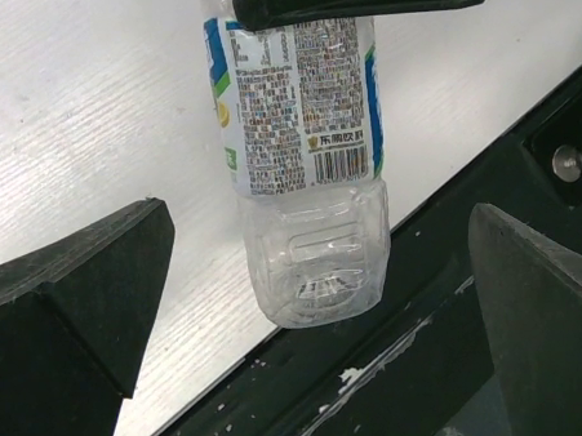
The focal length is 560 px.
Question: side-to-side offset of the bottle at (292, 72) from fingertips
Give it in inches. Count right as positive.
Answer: -0.4

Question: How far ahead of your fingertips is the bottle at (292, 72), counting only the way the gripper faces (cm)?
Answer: 6.3

